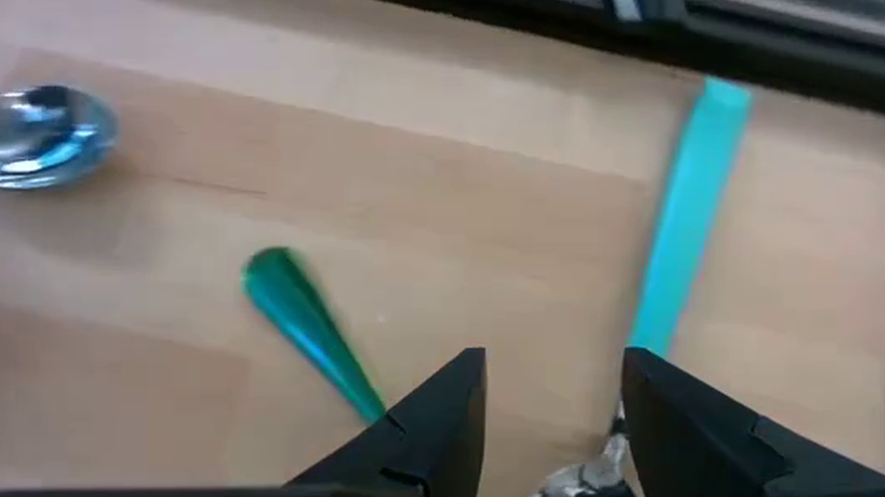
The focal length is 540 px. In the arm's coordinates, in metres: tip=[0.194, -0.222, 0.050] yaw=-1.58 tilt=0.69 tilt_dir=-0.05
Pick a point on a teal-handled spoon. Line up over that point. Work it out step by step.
Teal-handled spoon: at (685, 222)
Going straight down, the gripper lands at: (546, 409)
Error right in the picture ≈ 0.049 m
Error up in the picture ≈ 0.063 m
Picture right, in the arm's axes = (cos(yaw), sin(yaw)) = (cos(-1.58), sin(-1.58)) = (-0.009, -1.000)
Picture up, in the arm's axes = (-sin(yaw), cos(yaw)) = (1.000, -0.009)
Move = error right * picture right + error up * picture up = 0.049 * (-0.009, -1.000) + 0.063 * (1.000, -0.009) = (0.063, -0.050) m
Goal = tip + move = (0.194, -0.222) + (0.063, -0.050) = (0.257, -0.272) m
Length of the move = sqrt(0.063^2 + (-0.050)^2) = 0.080 m
Lined up before moving (within 0.02 m)? 0.080 >= 0.02, so no
